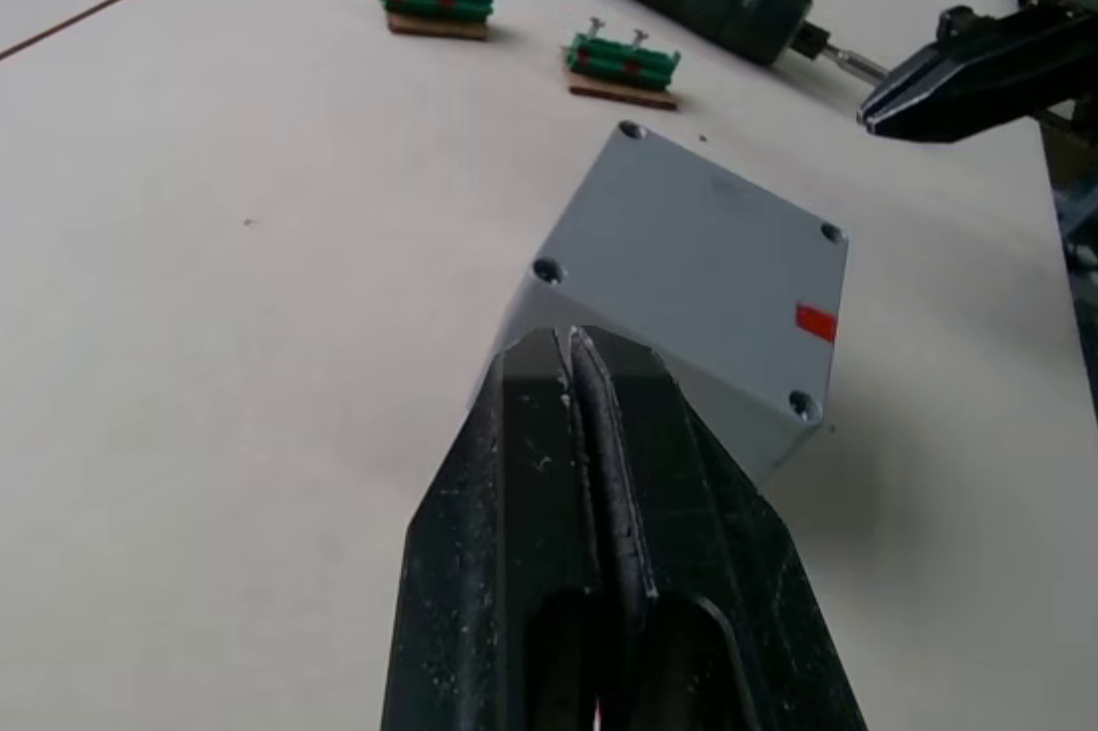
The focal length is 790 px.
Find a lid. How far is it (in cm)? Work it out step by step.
Location: (691, 262)
Edge pixels: (574, 199), (834, 335)
Span in the image = sqrt((834 - 574)**2 + (335 - 199)**2) = 293 px
Real span ~ 7.0 cm
Depth = focal length * real span / span in the image = 790 * 7.0 / 293 = 18.9 cm
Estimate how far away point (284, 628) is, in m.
0.162
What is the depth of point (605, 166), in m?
0.207
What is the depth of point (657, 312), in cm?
17.9
